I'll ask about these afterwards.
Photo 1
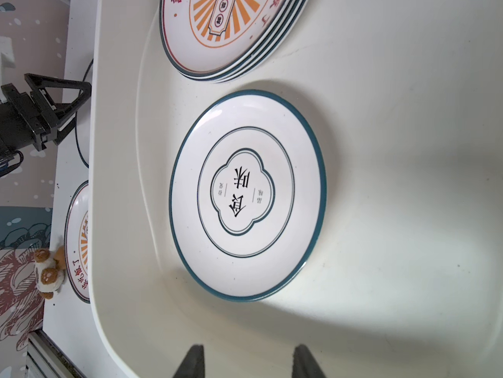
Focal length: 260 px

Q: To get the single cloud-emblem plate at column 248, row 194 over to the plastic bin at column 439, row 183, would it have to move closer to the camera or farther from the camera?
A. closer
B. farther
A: A
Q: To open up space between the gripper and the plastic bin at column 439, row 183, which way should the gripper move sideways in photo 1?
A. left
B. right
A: A
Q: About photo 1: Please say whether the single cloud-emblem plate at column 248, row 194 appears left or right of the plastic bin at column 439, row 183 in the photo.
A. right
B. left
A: B
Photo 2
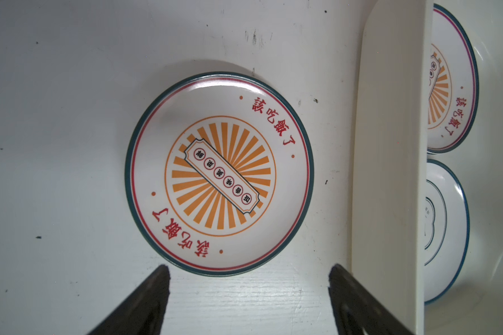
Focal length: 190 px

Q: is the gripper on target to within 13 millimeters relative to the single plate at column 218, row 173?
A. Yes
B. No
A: B
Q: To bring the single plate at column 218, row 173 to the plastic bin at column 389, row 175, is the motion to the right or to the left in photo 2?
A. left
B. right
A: B
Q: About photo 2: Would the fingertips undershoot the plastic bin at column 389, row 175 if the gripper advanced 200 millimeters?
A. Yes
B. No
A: B
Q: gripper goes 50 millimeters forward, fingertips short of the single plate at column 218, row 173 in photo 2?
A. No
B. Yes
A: B
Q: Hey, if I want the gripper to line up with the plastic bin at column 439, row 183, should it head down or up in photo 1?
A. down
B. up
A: B
